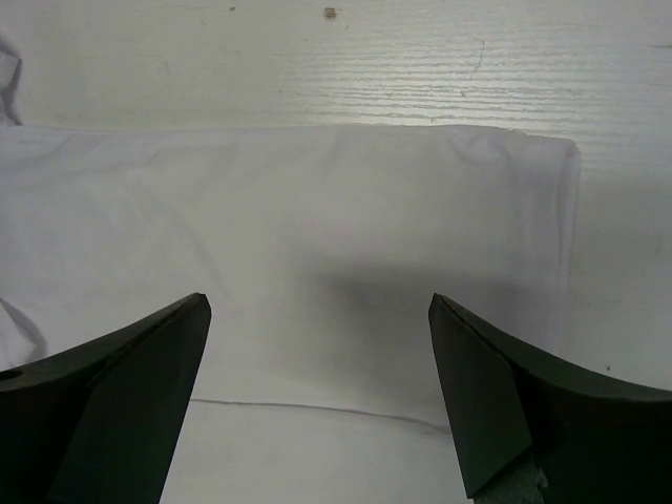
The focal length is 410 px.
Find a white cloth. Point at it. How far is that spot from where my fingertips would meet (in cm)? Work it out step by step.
Where the fingertips would meet: pixel (318, 304), depth ≈ 14.9 cm
White cloth: pixel (318, 236), depth ≈ 22.8 cm
Ahead = object depth − fingertip depth = 22.8 − 14.9 = 7.9 cm
Right of the fingertips ≈ -0.3 cm
Down from the fingertips ≈ -2.8 cm
Total distance = √(ahead² + right² + down²) = √(7.9² + (-0.3)² + (-2.8)²) = 8.4 cm
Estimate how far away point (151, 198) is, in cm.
26.1
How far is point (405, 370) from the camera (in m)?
0.228
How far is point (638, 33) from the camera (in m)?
0.161
